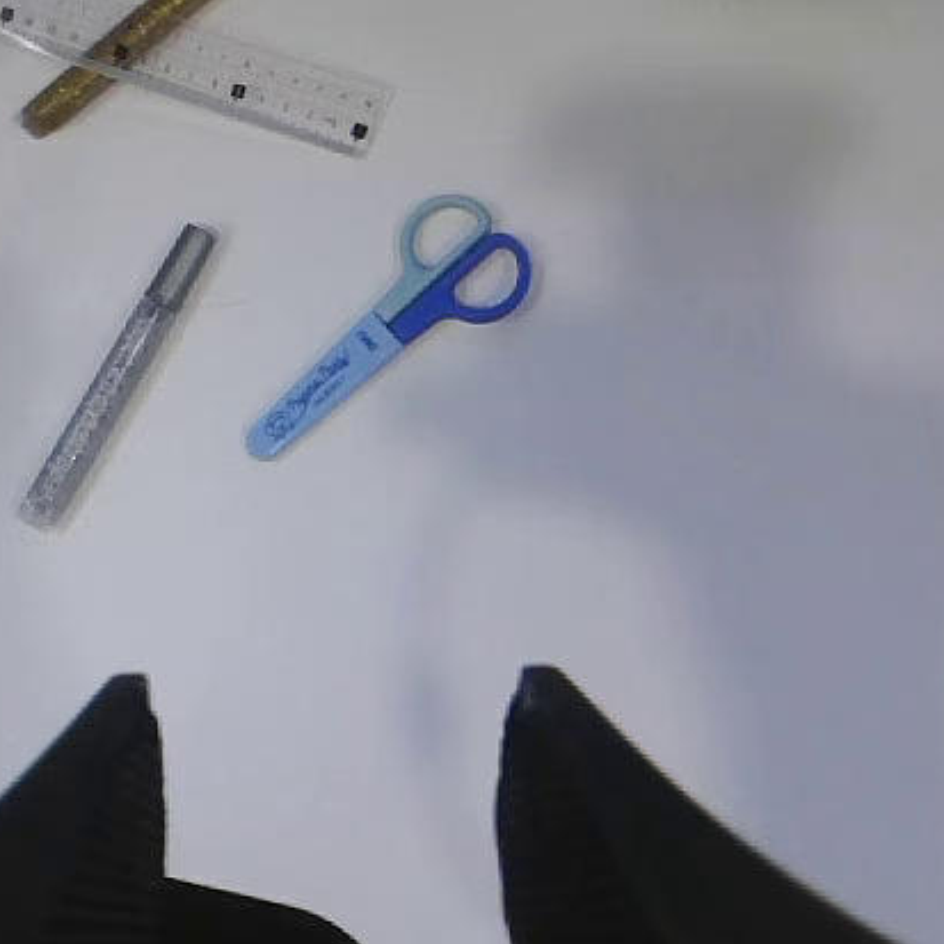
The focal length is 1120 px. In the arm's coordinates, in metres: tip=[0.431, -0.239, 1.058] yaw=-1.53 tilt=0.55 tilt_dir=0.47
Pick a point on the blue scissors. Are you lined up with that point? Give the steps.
Blue scissors: pixel (419, 302)
Where the gripper would land: (507, 595)
Offset right in the image ≈ -0.030 m
Offset up in the image ≈ 0.105 m
Image right, in the arm's axes = (cos(yaw), sin(yaw)) = (cos(-1.53), sin(-1.53)) = (0.041, -0.999)
Image up, in the arm's axes = (-sin(yaw), cos(yaw)) = (0.999, 0.041)
Move = offset right × image right + offset up × image up = -0.030 × (0.041, -0.999) + 0.105 × (0.999, 0.041) = (0.104, 0.034) m
Goal = tip + move = (0.431, -0.239) + (0.104, 0.034) = (0.535, -0.205) m
Length of the move = √(0.104² + 0.034²) = 0.109 m
Lined up (within 0.02 m)? 0.109 ≥ 0.02, so no
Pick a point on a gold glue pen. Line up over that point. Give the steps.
Gold glue pen: pixel (140, 19)
Where the gripper would land: (507, 595)
Offset right in the image ≈ -0.140 m
Offset up in the image ≈ 0.224 m
Image right, in the arm's axes = (cos(yaw), sin(yaw)) = (cos(-1.53), sin(-1.53)) = (0.041, -0.999)
Image up, in the arm's axes = (-sin(yaw), cos(yaw)) = (0.999, 0.041)
Move = offset right × image right + offset up × image up = -0.140 × (0.041, -0.999) + 0.224 × (0.999, 0.041) = (0.218, 0.149) m
Goal = tip + move = (0.431, -0.239) + (0.218, 0.149) = (0.649, -0.090) m
Length of the move = √(0.218² + 0.149²) = 0.264 m
Lined up already (within 0.02 m)? 0.264 ≥ 0.02, so no
